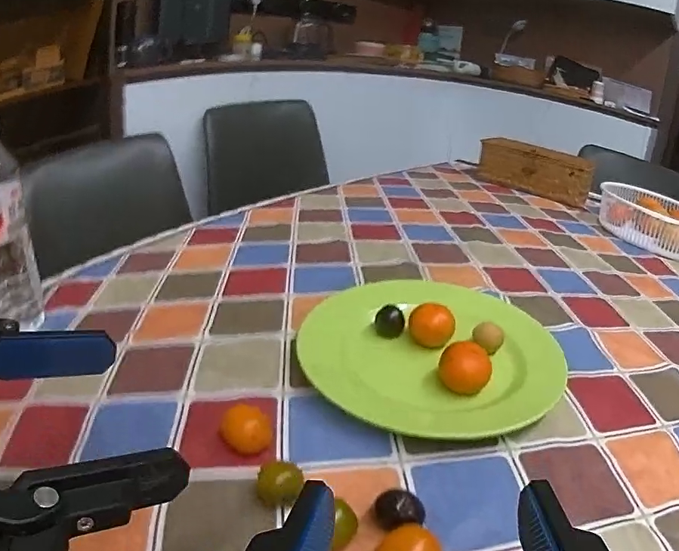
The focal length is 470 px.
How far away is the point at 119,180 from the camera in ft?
2.978

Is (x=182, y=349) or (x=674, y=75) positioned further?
(x=674, y=75)

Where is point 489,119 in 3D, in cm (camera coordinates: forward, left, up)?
(197.4, -64.7, 73.5)

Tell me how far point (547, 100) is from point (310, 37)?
101.5cm

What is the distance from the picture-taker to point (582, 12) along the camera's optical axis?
1.748 meters

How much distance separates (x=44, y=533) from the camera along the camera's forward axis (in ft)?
0.271

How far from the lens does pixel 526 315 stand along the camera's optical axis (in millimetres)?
408

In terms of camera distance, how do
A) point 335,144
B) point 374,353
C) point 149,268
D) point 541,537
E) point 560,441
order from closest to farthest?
point 541,537 < point 560,441 < point 374,353 < point 149,268 < point 335,144

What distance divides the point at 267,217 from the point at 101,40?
776mm

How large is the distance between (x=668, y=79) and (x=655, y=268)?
1622mm

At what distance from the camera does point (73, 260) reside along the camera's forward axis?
0.837 m

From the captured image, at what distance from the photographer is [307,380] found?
350mm

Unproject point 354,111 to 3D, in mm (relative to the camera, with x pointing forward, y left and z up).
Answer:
(1561, -34, 575)

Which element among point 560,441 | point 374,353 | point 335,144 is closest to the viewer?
point 560,441

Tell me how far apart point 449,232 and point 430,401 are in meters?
0.396

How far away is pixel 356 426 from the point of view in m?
0.303

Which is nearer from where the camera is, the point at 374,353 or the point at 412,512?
the point at 412,512

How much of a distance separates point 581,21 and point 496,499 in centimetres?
229.1

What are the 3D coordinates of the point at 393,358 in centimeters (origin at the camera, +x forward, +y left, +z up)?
(37.0, -4.3, -6.7)

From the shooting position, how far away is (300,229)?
0.654 metres

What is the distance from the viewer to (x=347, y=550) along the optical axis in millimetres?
214

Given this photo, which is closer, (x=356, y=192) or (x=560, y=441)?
(x=560, y=441)

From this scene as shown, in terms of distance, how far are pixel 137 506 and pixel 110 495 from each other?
0.034 feet
